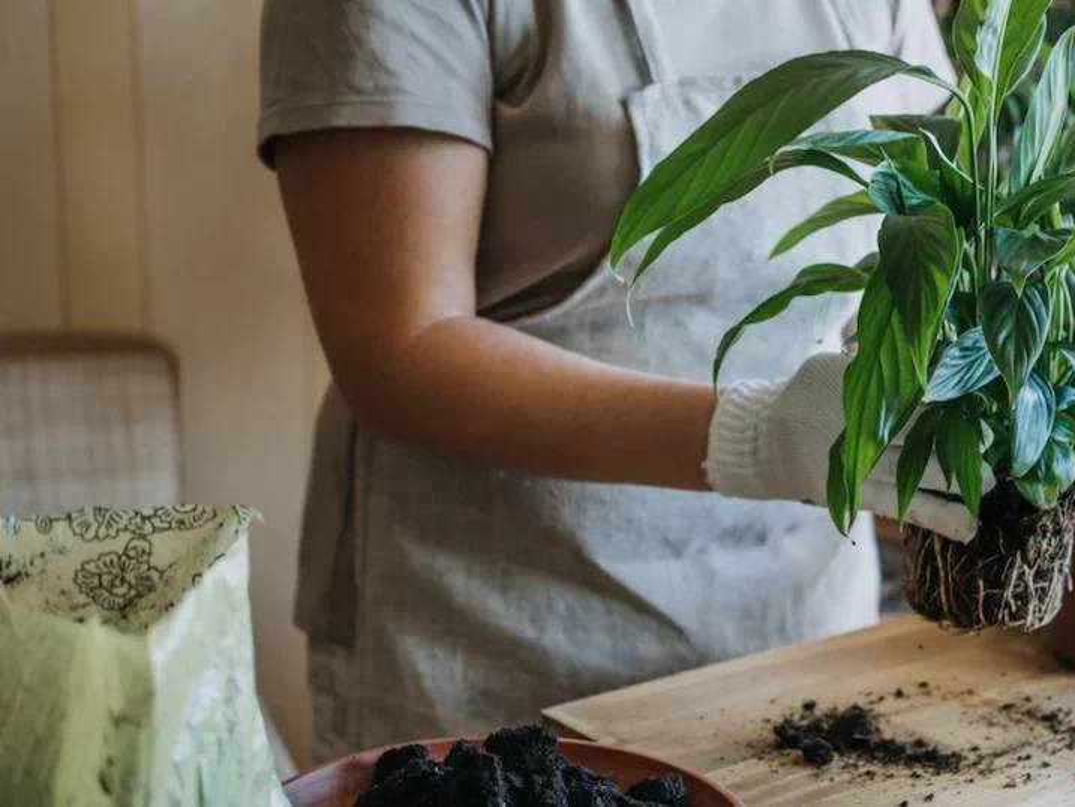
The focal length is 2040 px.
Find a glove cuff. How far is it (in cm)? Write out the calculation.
Location: (741, 441)
Edge pixels: (733, 495), (748, 381)
Apparent size = √((748 − 733)² + (495 − 381)²) = 115 px
Actual size ≈ 7.5 cm
Distance from the camera = focal length × actual size / apparent size = 2040 × 7.5 / 115 = 133.0 cm
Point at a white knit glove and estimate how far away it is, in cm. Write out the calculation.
Location: (802, 446)
Edge pixels: (715, 410), (973, 516)
Apparent size = √((973 − 715)² + (516 − 410)²) = 279 px
Actual size ≈ 18.0 cm
Distance from the camera = focal length × actual size / apparent size = 2040 × 18.0 / 279 = 131.6 cm
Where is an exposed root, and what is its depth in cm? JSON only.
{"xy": [1000, 561], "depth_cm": 126.0}
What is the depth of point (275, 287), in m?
2.061
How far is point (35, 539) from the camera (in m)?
0.966
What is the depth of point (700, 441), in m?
1.351
